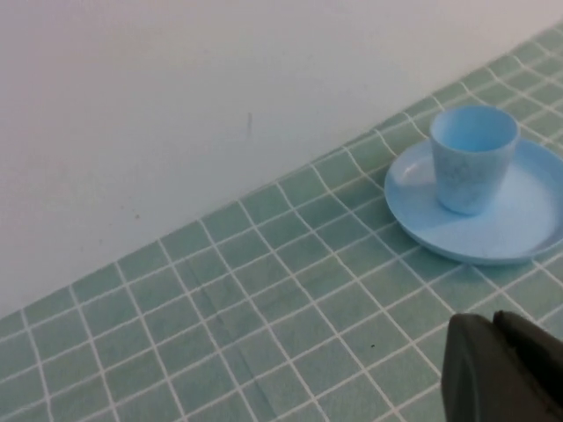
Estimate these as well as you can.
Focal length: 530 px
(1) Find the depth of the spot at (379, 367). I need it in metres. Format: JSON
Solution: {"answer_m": 0.436}
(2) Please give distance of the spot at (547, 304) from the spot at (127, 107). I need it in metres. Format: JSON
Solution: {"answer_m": 0.390}
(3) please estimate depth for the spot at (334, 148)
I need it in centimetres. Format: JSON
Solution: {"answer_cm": 63.5}
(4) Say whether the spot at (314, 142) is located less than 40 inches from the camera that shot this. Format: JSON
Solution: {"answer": true}
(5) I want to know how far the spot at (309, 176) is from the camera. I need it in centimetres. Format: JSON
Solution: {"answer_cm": 61.0}
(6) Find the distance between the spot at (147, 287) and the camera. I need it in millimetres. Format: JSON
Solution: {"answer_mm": 534}
